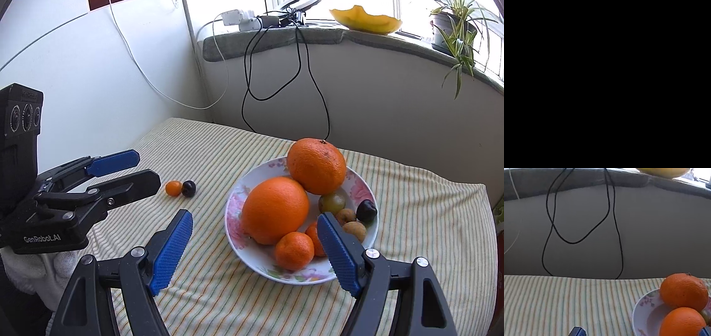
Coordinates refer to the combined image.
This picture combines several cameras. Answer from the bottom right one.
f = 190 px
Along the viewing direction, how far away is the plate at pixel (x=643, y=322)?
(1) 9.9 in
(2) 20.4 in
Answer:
(1) 9.9 in
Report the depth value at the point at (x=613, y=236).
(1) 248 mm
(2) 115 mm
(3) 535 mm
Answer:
(3) 535 mm
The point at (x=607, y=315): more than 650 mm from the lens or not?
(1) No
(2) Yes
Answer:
(1) No
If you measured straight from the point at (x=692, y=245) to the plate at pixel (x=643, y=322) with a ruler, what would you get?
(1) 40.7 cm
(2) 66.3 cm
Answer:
(1) 40.7 cm
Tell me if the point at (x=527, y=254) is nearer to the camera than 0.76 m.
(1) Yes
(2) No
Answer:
(1) Yes
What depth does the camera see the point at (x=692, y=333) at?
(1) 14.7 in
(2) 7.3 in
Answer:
(2) 7.3 in
